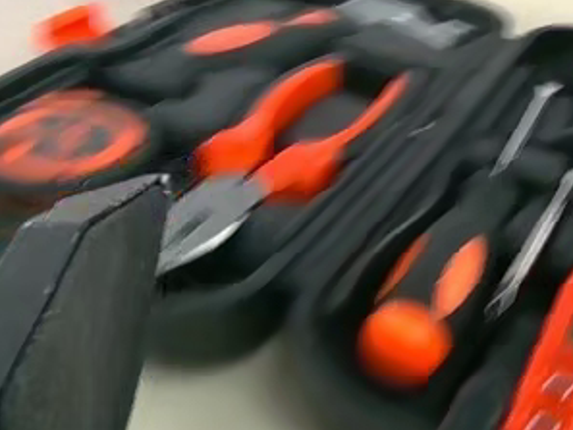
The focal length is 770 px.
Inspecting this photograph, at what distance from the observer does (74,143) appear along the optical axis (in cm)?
24.7

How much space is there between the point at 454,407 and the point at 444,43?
200mm

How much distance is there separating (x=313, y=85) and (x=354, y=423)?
156mm

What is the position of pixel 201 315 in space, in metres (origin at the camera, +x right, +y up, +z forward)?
(-0.020, -0.025, 0.194)

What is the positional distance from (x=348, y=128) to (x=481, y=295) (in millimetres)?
84

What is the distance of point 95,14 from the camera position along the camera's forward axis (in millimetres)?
337

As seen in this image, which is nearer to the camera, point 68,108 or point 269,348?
point 269,348

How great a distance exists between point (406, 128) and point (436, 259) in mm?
66

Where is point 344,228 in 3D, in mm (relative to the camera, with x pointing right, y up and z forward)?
(16, -4, 214)

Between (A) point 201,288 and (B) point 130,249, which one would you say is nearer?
(B) point 130,249

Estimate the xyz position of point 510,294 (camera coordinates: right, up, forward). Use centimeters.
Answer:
(6.1, -2.2, 20.5)

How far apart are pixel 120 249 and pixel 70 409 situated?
19 mm

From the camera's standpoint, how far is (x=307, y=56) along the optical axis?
0.316m

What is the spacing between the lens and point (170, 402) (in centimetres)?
19.7

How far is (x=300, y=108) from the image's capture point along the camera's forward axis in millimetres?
284

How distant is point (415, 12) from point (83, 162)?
192mm

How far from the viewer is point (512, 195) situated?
23.9cm

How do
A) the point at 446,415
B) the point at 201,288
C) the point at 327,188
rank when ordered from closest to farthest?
the point at 446,415 < the point at 201,288 < the point at 327,188

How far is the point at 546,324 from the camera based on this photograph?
195 millimetres

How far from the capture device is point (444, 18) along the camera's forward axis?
35.9 centimetres

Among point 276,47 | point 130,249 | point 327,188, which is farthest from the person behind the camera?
point 276,47

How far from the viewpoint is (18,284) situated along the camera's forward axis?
0.072m

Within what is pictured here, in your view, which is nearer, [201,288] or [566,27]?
[201,288]
